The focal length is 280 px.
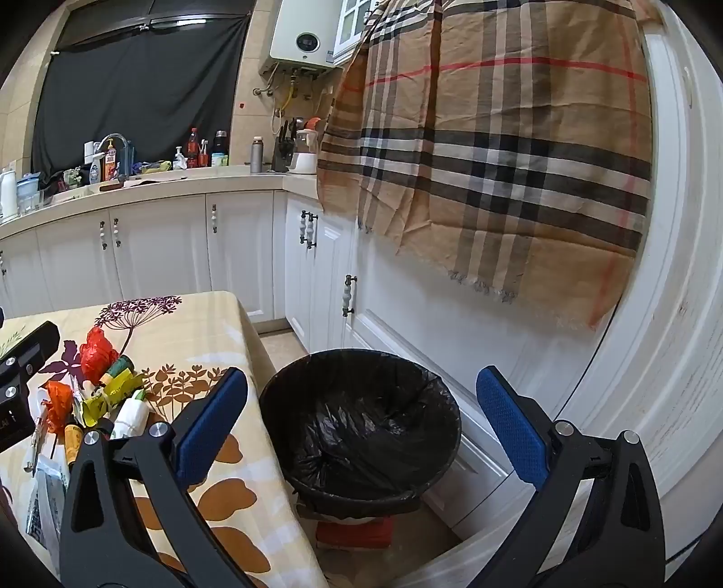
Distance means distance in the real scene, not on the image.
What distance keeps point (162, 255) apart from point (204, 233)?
21.1 cm

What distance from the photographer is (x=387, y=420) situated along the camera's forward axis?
47.0 cm

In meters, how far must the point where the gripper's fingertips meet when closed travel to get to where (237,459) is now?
0.162

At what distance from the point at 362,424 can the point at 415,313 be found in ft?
0.792

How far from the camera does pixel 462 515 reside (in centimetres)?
47.7

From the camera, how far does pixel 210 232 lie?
103.3 cm

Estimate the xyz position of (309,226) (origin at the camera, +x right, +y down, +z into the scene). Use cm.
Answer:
(-17.7, -21.5, 89.9)

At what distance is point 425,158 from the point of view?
1.273ft

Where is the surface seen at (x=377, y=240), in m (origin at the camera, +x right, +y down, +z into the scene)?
(0.033, -0.116, 0.631)

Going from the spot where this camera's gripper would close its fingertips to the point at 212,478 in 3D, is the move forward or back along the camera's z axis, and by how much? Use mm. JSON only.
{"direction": "forward", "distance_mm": 35}

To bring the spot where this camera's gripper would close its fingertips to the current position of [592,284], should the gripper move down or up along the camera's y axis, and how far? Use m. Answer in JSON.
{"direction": "up", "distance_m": 0.044}

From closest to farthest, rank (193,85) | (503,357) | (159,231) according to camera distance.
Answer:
(503,357)
(159,231)
(193,85)

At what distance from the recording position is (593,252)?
0.229m

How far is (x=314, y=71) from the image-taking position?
4.069ft

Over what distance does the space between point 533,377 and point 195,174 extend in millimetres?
1704

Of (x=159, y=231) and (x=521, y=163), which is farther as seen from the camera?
(x=159, y=231)

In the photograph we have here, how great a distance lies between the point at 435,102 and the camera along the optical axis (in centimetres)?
34.5

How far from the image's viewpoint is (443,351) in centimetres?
50.2

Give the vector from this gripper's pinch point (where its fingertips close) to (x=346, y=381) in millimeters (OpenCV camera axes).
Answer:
(-29, 121, 339)

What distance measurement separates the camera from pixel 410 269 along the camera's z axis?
55.1 centimetres

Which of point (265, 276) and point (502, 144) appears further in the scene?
point (265, 276)

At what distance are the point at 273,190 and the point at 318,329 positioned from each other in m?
0.623

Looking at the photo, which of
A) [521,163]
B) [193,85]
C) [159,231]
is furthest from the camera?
[193,85]

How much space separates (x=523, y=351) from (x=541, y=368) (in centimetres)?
4.0

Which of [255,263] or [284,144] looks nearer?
[255,263]

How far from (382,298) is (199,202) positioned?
86.0 centimetres

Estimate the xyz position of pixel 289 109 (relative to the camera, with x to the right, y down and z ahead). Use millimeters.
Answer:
(-450, -1115, 1401)
